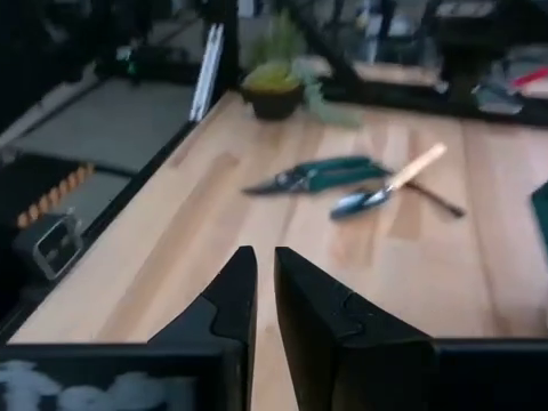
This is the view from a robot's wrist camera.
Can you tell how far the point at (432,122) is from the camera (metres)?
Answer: 0.563 metres
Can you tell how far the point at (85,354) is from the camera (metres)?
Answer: 0.034 metres
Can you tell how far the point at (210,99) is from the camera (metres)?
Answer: 0.588 metres
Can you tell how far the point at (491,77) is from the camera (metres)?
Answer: 0.554 metres
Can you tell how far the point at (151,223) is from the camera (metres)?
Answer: 0.394 metres
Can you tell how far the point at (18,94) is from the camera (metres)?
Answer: 2.334 metres
